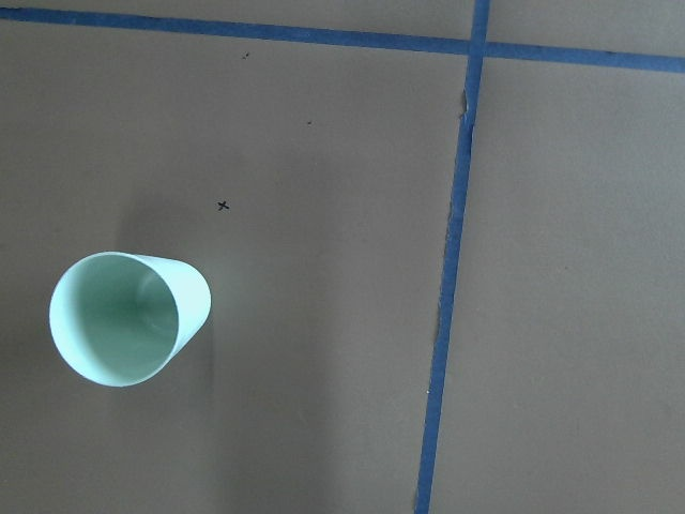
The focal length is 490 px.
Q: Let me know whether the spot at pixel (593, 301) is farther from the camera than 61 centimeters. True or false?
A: false
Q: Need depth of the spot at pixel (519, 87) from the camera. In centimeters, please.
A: approx. 33.8 centimeters
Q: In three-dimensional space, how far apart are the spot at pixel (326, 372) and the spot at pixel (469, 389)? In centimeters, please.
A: approx. 10.2 centimeters
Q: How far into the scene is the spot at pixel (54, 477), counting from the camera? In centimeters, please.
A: approx. 37.4 centimeters
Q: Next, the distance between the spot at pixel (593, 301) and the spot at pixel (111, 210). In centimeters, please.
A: approx. 34.8 centimeters
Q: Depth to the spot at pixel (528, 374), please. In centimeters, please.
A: approx. 34.9 centimeters
